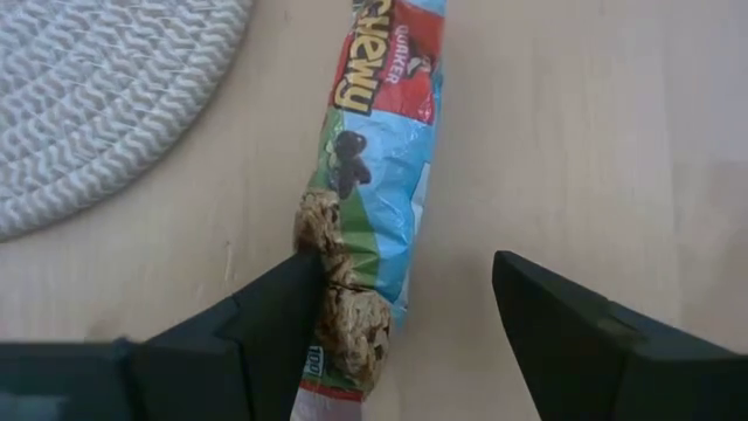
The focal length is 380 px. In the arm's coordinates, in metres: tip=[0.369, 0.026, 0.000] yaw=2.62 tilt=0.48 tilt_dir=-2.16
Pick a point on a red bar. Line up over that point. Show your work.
Red bar: at (374, 199)
Spot straight below the gripper: (410, 274)
Offset right in the image ≈ -0.011 m
Offset up in the image ≈ 0.020 m
Image right, in the arm's axes = (cos(yaw), sin(yaw)) = (cos(2.62), sin(2.62)) = (-0.867, 0.498)
Image up, in the arm's axes = (-sin(yaw), cos(yaw)) = (-0.498, -0.867)
Move = offset right × image right + offset up × image up = -0.011 × (-0.867, 0.498) + 0.020 × (-0.498, -0.867) = (0.000, -0.023) m
Target = tip + move = (0.369, 0.026) + (0.000, -0.023) = (0.369, 0.003) m
Distance to move = √(0.000² + (-0.023)²) = 0.023 m
Lined up before the move (within 0.02 m)? 0.023 ≥ 0.02, so no
